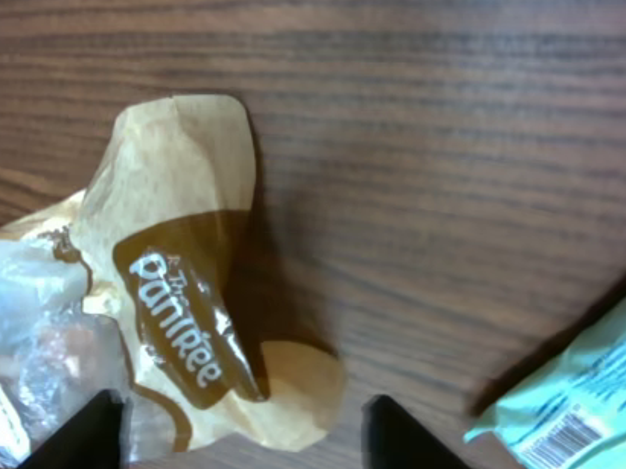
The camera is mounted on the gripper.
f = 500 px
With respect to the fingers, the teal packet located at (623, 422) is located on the right.
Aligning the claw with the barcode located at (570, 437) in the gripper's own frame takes 10.8 cm right and 6.4 cm down.
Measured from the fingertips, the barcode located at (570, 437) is 13.7 cm away.
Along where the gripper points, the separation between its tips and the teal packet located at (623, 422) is 5.2 cm.
